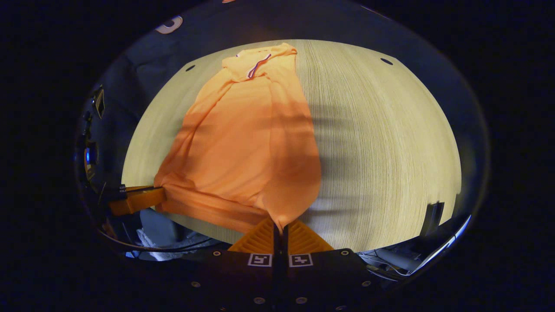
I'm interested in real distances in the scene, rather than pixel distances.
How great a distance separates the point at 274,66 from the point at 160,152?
370 mm

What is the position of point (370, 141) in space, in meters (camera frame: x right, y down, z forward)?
(0.145, -0.031, 0.184)

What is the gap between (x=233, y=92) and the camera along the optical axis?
256 millimetres

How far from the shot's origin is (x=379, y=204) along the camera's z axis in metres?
0.15

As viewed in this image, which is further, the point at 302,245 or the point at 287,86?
the point at 287,86

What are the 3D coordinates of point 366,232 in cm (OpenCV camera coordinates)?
(12.6, 11.8, 14.3)

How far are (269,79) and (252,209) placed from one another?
28.1 cm

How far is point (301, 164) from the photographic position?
18.0cm

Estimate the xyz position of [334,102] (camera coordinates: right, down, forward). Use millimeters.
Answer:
(103, -118, 217)

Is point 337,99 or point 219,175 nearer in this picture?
point 219,175

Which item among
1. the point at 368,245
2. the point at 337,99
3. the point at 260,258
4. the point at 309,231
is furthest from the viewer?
the point at 337,99

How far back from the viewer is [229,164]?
0.20 metres

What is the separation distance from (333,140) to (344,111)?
0.07 m

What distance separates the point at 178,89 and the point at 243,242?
54.8 cm

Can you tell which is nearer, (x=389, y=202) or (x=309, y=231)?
(x=309, y=231)

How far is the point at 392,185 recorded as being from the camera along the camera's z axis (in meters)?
0.16

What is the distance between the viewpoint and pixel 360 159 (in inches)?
7.01

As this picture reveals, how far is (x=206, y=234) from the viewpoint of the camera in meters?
0.17

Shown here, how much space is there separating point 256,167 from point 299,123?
0.10 metres

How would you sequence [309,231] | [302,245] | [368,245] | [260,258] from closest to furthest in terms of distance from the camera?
[260,258] < [302,245] < [309,231] < [368,245]

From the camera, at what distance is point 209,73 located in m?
0.34

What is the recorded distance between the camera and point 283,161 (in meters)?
0.19

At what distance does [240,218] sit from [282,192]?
7.4cm
